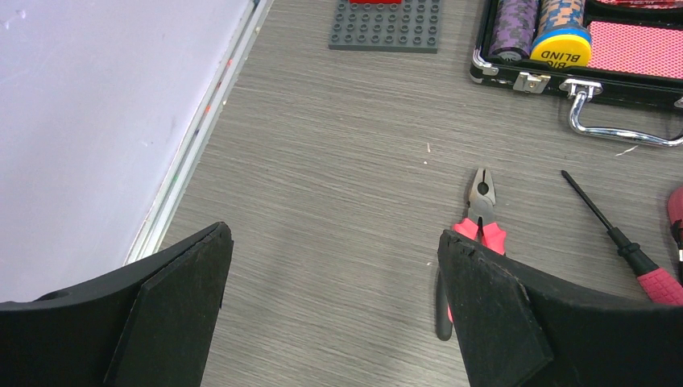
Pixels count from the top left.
Operator: A person stands in front of the camera, facing it. Which of their hands, left or right, is nearer to the latch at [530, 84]?
Robot: left
Operator: Should a person facing the camera turn left to look at the latch?
Robot: yes
